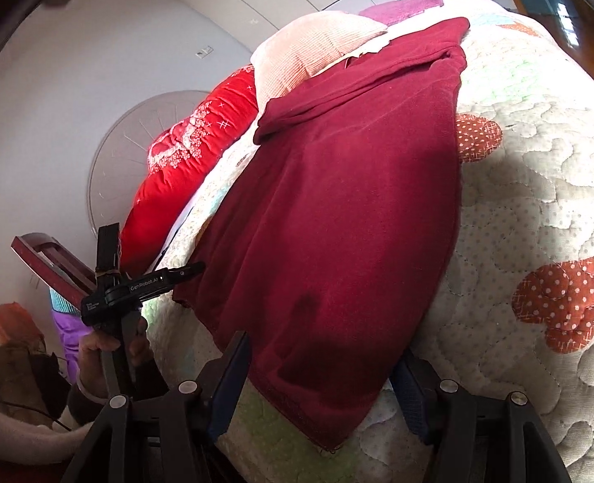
### Estimate the camera's range to pixel (x=320, y=246). Roughly is fine. Tell me briefly.
Around 17 centimeters.

### distance camera pixel (x=449, y=394)
Roughly is fine. Tell me briefly.
Approximately 6 centimeters.

### From where this photo was taken, how far away is pixel (x=357, y=205)? Roughly is fine. Tell me briefly.
About 17 centimeters.

### Which is more close to camera, pixel (x=466, y=209) or pixel (x=525, y=255)? Answer in a sentence.
Pixel (x=525, y=255) is nearer the lens.

### Pixel (x=466, y=209) is how far from pixel (x=443, y=325)? Roughly is fine. Answer in a sentence.
They're about 6 centimeters apart.

### Tell me how far into the scene pixel (x=286, y=434) sits, measured from the camera. Roughly is fine. Answer in a sentence.
I'd estimate 12 centimeters.

### From the camera, how far is pixel (x=443, y=325)? Roughly is fine. Answer in a sentence.
It's about 9 centimeters away.

